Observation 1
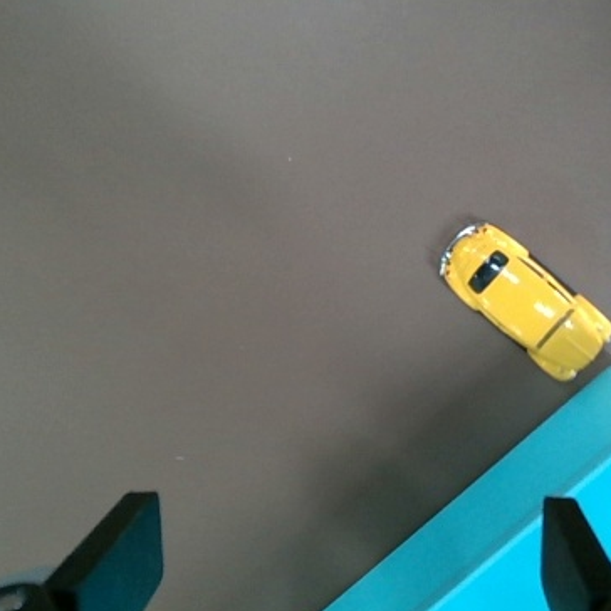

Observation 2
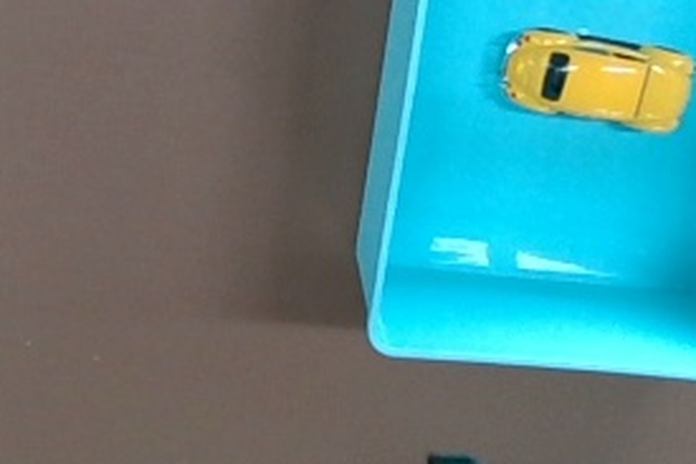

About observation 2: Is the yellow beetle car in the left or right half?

Right

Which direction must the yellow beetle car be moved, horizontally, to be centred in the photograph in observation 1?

Left

